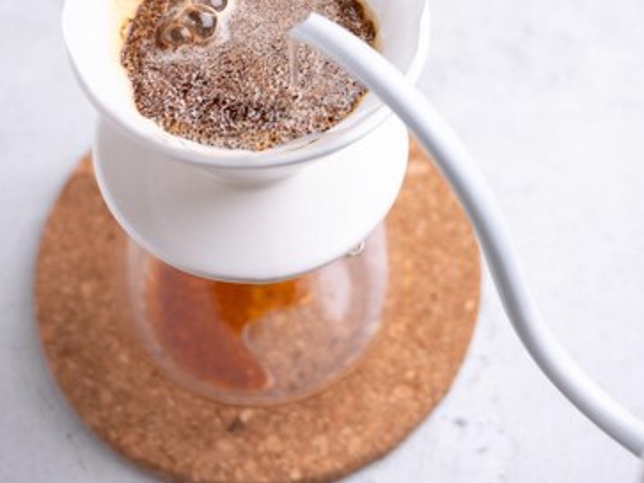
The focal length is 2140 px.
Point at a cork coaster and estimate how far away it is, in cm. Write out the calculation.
Pixel: (256, 432)
Endpoints: (50, 361), (469, 340)
Span in the image = √((469 − 50)² + (361 − 340)²) = 420 px
Real span ≈ 16.2 cm
Depth = focal length × real span / span in the image = 2140 × 16.2 / 420 = 82.5 cm
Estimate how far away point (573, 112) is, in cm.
92.3
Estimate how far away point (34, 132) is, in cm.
90.4
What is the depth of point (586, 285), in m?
0.872
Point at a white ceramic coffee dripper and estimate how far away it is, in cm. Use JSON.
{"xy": [219, 180], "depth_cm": 73.6}
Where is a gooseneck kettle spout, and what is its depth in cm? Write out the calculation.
Pixel: (481, 222)
Endpoints: (314, 13), (634, 453)
Span in the image = √((634 − 314)² + (453 − 13)²) = 544 px
Real span ≈ 16.3 cm
Depth = focal length × real span / span in the image = 2140 × 16.3 / 544 = 64.1 cm
